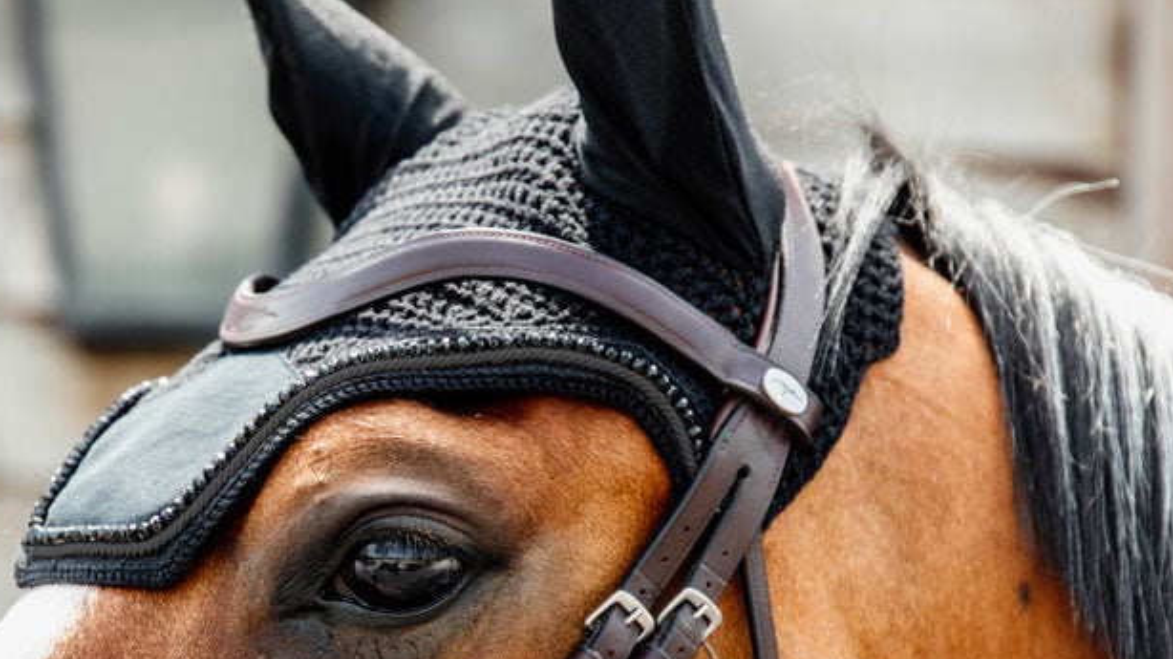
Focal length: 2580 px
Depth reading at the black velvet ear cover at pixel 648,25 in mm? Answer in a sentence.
The black velvet ear cover at pixel 648,25 appears at a camera distance of 883 millimetres.
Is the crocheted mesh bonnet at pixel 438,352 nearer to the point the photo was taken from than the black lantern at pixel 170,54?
yes
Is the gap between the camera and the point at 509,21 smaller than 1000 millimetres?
no
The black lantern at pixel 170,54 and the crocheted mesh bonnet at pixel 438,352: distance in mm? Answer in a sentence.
The black lantern at pixel 170,54 and the crocheted mesh bonnet at pixel 438,352 sit about 881 millimetres from each other.
